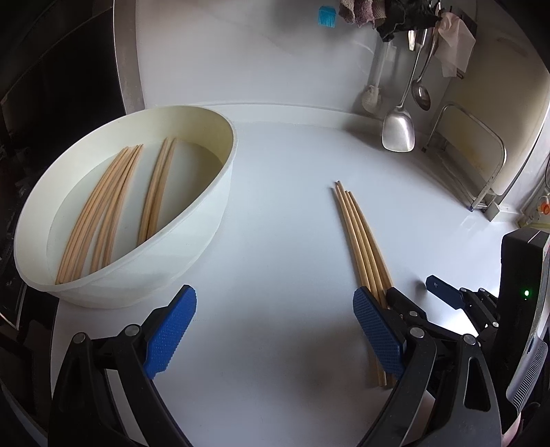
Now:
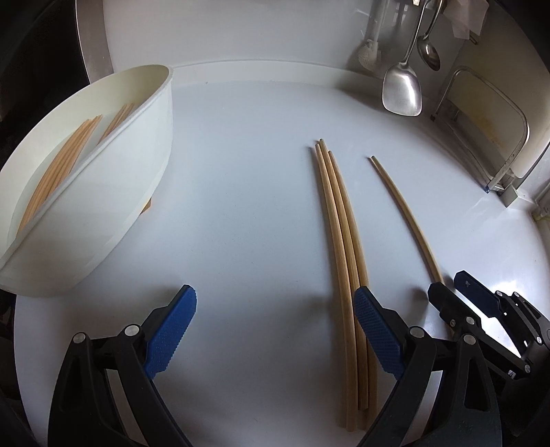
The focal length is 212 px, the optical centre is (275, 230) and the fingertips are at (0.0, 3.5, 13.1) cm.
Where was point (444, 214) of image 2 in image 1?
[434, 232]
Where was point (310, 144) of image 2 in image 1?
[330, 185]
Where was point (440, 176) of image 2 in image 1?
[430, 203]
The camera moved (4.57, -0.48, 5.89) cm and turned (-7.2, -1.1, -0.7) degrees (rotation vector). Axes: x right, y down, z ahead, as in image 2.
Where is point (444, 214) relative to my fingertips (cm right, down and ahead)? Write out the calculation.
Match in image 1: (434, 232)
Lens distortion: too large to triangulate
Estimated depth ≈ 17.6 cm
Right of the camera ≈ 18.5 cm
Down from the camera ≈ -1.8 cm
Offset = (right, down, depth) − fingertips = (18.5, -1.8, 17.6) − (0.0, 3.5, 13.1) = (18.5, -5.3, 4.5) cm
Would the fingertips close on that exact spot? no
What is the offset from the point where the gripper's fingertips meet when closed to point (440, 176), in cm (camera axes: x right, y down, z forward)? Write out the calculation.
Match in image 1: (430, 203)
Lens distortion: too large to triangulate
Estimated depth ≈ 21.2 cm
Right of the camera ≈ 22.2 cm
Down from the camera ≈ -7.3 cm
Offset = (right, down, depth) − fingertips = (22.2, -7.3, 21.2) − (0.0, 3.5, 13.1) = (22.2, -10.8, 8.1) cm
Would the fingertips close on that exact spot? no
